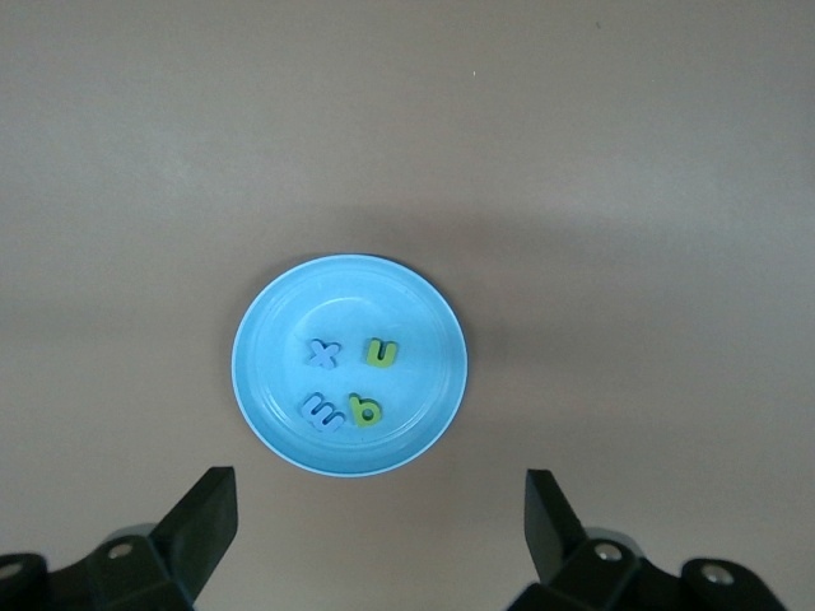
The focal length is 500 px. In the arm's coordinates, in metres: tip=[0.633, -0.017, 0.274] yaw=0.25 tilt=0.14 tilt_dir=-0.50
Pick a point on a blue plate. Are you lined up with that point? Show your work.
Blue plate: at (349, 353)
Going straight down, the gripper lands at: (367, 325)
Error right in the image ≈ -0.017 m
Error up in the image ≈ -0.025 m
Image right, in the arm's axes = (cos(yaw), sin(yaw)) = (cos(0.25), sin(0.25)) = (0.969, 0.247)
Image up, in the arm's axes = (-sin(yaw), cos(yaw)) = (-0.247, 0.969)
Move = error right × image right + error up × image up = -0.017 × (0.969, 0.247) + (-0.025) × (-0.247, 0.969) = (-0.010, -0.028) m
New position = tip + move = (0.633, -0.017) + (-0.010, -0.028) = (0.623, -0.045) m
Length of the move = √((-0.010)² + (-0.028)²) = 0.030 m
Lined up (within 0.02 m)? 0.030 ≥ 0.02, so no
